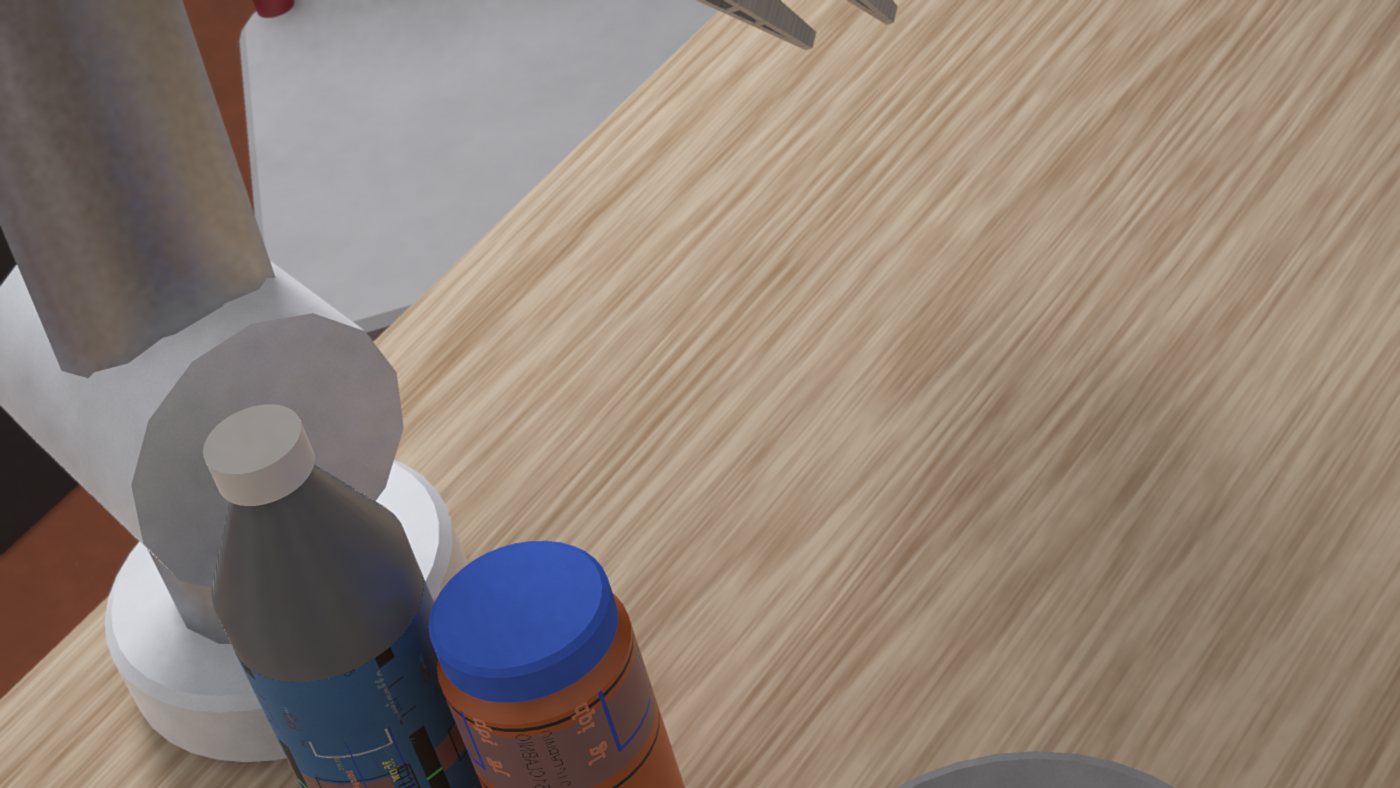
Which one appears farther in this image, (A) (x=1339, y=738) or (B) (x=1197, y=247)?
(B) (x=1197, y=247)

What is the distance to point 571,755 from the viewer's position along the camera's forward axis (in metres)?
0.724

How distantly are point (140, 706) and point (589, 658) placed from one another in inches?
9.25

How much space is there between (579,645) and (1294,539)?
0.275 metres

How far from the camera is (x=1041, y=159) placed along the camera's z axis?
102.8 centimetres

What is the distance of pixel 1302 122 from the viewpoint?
1.009 m

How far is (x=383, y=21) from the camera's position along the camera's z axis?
5.491 ft

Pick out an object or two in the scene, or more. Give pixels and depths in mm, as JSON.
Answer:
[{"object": "jar", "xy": [548, 674], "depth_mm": 705}]

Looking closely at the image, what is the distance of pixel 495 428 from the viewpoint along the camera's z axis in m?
0.968

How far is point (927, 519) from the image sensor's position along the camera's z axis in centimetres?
87.9

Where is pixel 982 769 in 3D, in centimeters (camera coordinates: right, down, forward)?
(8.9, 11.9, 75.8)

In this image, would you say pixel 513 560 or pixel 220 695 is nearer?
pixel 513 560

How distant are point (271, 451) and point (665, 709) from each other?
0.655 ft

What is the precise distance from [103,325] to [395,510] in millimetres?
164

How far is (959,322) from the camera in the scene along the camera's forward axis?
95.8 cm

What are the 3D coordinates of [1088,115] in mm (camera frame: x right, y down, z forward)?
(169, -121, 1044)

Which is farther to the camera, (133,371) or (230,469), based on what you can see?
(133,371)

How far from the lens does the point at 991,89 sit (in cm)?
107.4
